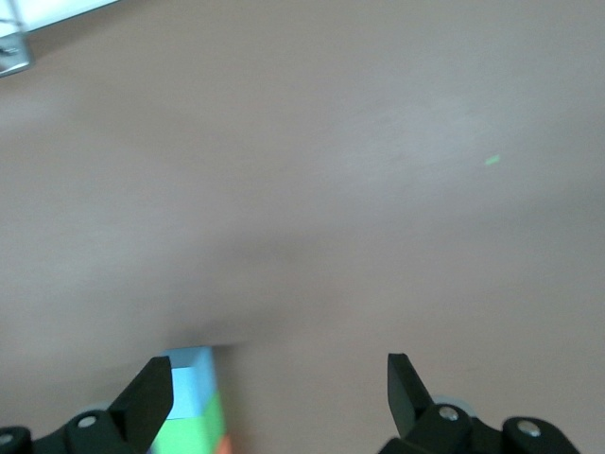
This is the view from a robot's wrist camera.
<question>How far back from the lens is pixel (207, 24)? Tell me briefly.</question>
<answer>The depth is 0.435 m.</answer>
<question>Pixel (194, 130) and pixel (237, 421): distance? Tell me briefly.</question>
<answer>Just about 0.377 m.</answer>
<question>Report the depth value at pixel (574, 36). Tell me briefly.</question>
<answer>0.415 m or so.</answer>
